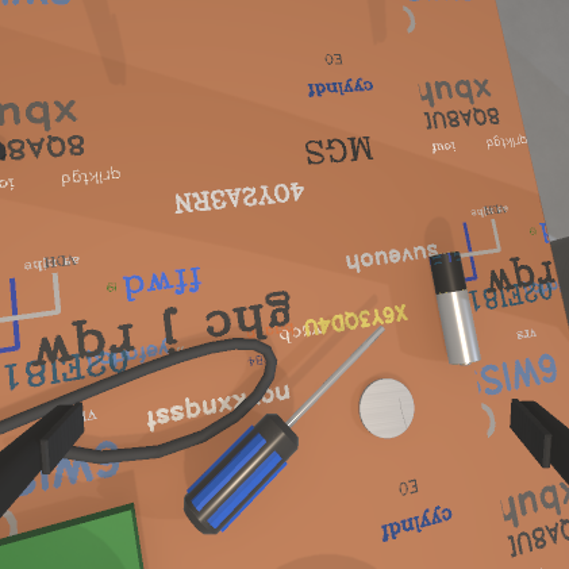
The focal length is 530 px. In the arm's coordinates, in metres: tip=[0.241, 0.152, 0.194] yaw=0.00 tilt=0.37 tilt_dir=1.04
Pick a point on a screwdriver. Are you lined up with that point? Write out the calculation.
Screwdriver: at (252, 462)
Going straight down, the gripper lands at: (253, 382)
Error right in the image ≈ -0.002 m
Error up in the image ≈ -0.028 m
Image right, in the arm's axes = (cos(yaw), sin(yaw)) = (cos(0.00), sin(0.00)) = (1.000, 0.000)
Image up, in the arm's axes = (-sin(yaw), cos(yaw)) = (0.000, 1.000)
Move = error right × image right + error up × image up = -0.002 × (1.000, 0.000) + (-0.028) × (0.000, 1.000) = (-0.002, -0.028) m
Goal = tip + move = (0.241, 0.152) + (-0.002, -0.028) = (0.239, 0.124) m
Distance to move = √((-0.002)² + (-0.028)²) = 0.028 m
Lined up (within 0.02 m)? 0.028 ≥ 0.02, so no
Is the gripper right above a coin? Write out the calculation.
Coin: at (385, 408)
Going straight down, the gripper lands at: (253, 382)
Error right in the image ≈ 0.058 m
Error up in the image ≈ -0.013 m
Image right, in the arm's axes = (cos(yaw), sin(yaw)) = (cos(0.00), sin(0.00)) = (1.000, 0.000)
Image up, in the arm's axes = (-sin(yaw), cos(yaw)) = (0.000, 1.000)
Move = error right × image right + error up × image up = 0.058 × (1.000, 0.000) + (-0.013) × (0.000, 1.000) = (0.058, -0.013) m
Goal = tip + move = (0.241, 0.152) + (0.058, -0.013) = (0.299, 0.139) m
Distance to move = √(0.058² + (-0.013)²) = 0.059 m
Lined up (within 0.02 m)? 0.059 ≥ 0.02, so no
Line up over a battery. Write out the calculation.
Battery: at (454, 308)
Going straight down, the gripper lands at: (253, 382)
Error right in the image ≈ 0.088 m
Error up in the image ≈ 0.030 m
Image right, in the arm's axes = (cos(yaw), sin(yaw)) = (cos(0.00), sin(0.00)) = (1.000, 0.000)
Image up, in the arm's axes = (-sin(yaw), cos(yaw)) = (0.000, 1.000)
Move = error right × image right + error up × image up = 0.088 × (1.000, 0.000) + 0.030 × (0.000, 1.000) = (0.088, 0.030) m
Goal = tip + move = (0.241, 0.152) + (0.088, 0.030) = (0.329, 0.182) m
Distance to move = √(0.088² + 0.030²) = 0.093 m
Lined up already (within 0.02 m)? 0.093 ≥ 0.02, so no
